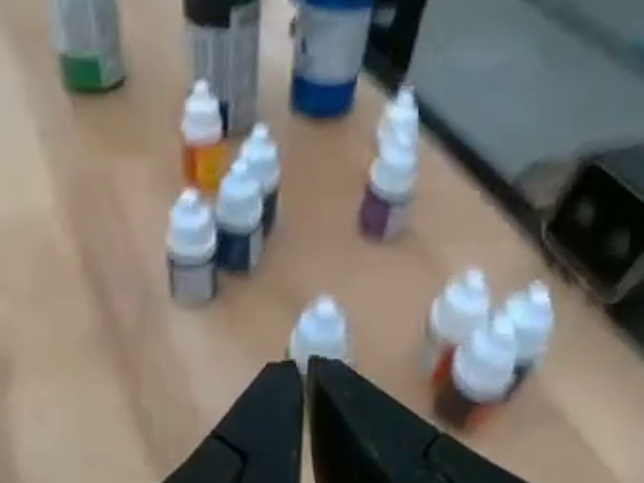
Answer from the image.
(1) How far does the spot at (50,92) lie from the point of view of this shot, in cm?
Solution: 32.4 centimeters
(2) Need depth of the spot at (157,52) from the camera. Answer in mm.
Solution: 362 millimeters
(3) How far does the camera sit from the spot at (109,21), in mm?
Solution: 308 millimeters
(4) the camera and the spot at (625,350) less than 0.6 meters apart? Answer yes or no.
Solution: yes
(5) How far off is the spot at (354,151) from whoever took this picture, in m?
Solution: 0.320 meters
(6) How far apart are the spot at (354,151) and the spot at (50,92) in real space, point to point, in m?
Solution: 0.167 meters
